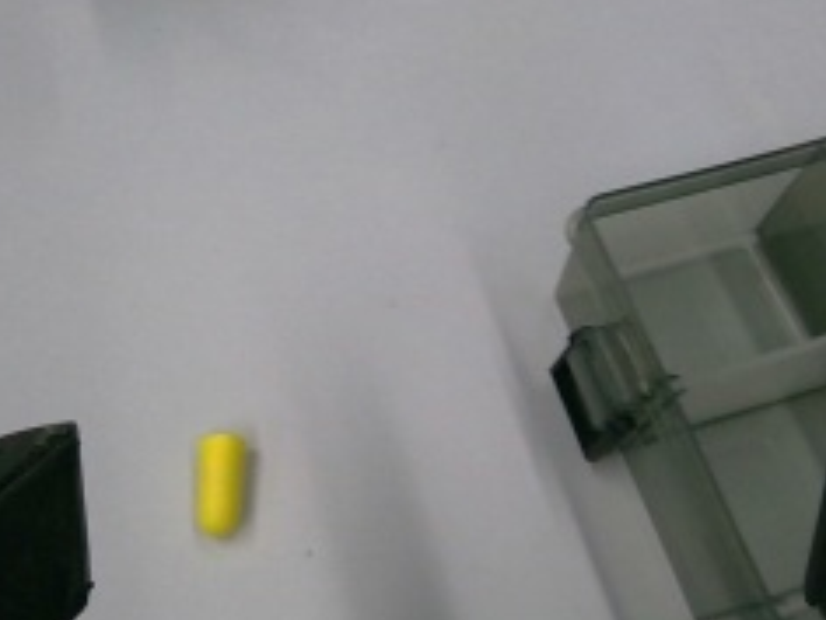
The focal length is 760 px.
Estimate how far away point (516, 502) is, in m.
0.20
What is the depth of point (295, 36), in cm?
25.9
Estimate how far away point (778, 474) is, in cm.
19.5
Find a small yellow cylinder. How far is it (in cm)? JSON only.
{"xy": [218, 446], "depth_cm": 19.1}
